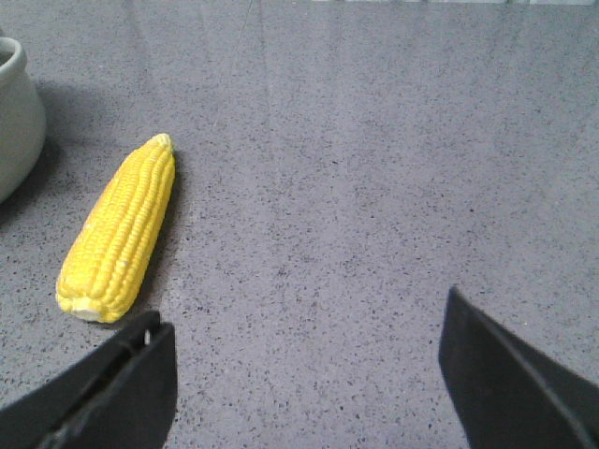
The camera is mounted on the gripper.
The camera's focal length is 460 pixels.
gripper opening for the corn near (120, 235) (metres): 0.048
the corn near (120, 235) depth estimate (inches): 12.3
